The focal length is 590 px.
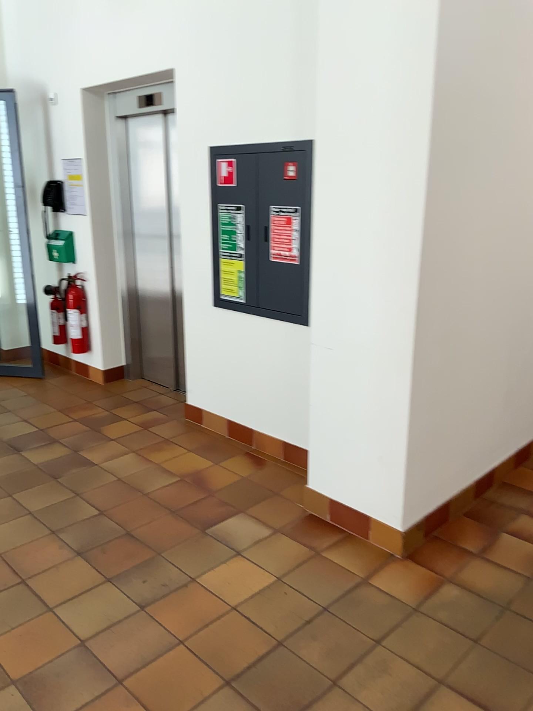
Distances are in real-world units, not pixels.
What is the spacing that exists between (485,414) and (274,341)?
4.02ft

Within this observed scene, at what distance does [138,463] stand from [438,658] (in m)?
2.02

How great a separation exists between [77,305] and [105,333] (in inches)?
12.4

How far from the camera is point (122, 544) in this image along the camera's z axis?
106 inches

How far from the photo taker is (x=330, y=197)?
260 centimetres

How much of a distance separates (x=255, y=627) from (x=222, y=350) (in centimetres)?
194

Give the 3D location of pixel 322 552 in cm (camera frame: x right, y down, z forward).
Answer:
(25, 92, 265)

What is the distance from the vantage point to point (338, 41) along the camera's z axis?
2.38m

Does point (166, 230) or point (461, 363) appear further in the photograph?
point (166, 230)

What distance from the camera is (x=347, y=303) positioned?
2619mm

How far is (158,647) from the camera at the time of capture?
82.8 inches

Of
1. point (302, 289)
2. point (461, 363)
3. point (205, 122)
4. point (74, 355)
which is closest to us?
point (461, 363)

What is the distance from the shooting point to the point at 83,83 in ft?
14.3

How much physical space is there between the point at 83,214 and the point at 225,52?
190cm

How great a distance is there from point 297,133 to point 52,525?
2.30 meters

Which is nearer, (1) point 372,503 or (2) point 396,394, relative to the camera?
(2) point 396,394

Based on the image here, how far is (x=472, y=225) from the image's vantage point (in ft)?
8.13

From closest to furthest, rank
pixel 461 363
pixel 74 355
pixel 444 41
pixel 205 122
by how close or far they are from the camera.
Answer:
pixel 444 41, pixel 461 363, pixel 205 122, pixel 74 355

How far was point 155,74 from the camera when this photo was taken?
3822 mm

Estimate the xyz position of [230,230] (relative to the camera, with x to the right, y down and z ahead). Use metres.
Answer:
(-0.21, -0.71, 3.56)

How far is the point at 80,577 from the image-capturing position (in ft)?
8.08

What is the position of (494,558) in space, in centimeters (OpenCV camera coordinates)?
(102, 94, 263)
